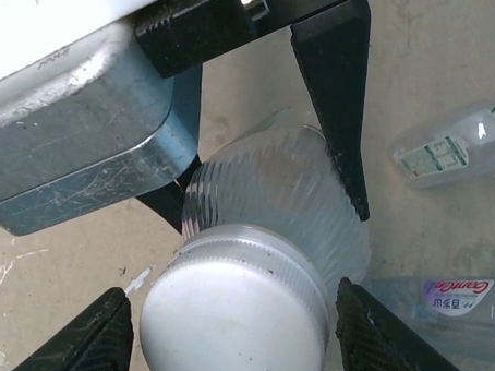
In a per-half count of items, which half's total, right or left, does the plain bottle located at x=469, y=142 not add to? Left.
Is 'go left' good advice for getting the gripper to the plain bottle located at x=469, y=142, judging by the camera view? No.
